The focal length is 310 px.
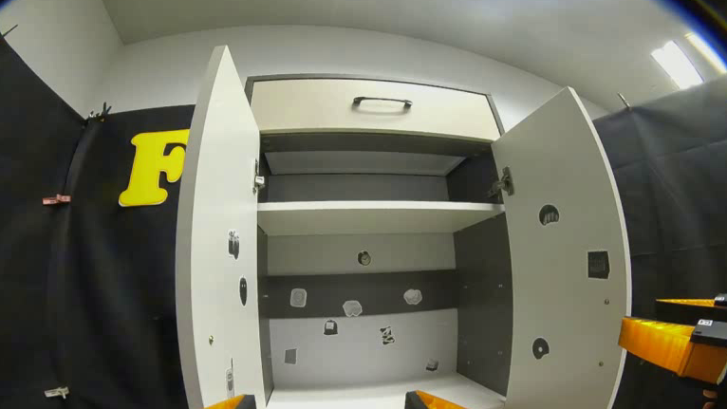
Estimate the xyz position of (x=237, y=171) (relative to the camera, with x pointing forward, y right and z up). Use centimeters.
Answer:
(38.5, -16.7, 5.6)

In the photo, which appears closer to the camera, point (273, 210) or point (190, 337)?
point (190, 337)

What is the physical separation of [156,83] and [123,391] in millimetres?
1618

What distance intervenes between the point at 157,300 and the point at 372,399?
0.70m

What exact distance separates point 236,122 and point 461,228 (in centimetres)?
61.5

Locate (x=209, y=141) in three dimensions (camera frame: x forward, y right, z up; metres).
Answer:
(0.270, -0.149, 0.077)

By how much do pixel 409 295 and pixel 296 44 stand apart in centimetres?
188.1

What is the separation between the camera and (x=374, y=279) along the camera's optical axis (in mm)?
769

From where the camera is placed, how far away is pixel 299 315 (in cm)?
71.4

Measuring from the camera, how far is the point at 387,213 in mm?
587

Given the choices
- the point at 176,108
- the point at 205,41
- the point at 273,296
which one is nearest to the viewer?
the point at 273,296

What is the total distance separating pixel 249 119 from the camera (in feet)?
1.46

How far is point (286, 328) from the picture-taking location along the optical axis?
0.70m

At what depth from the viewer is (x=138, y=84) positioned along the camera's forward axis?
3.933ft

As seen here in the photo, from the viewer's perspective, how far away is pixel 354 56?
179.1 centimetres

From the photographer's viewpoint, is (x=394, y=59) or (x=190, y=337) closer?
(x=190, y=337)

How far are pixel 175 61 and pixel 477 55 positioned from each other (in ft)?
7.00

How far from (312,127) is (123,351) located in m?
0.92

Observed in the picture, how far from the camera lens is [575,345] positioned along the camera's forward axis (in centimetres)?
31.5

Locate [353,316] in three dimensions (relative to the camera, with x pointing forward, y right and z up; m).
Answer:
(0.734, -0.022, -0.327)

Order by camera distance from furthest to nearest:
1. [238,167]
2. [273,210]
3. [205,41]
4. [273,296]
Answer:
[205,41]
[273,296]
[273,210]
[238,167]

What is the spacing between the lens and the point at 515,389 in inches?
16.55

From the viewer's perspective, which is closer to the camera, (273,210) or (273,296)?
(273,210)
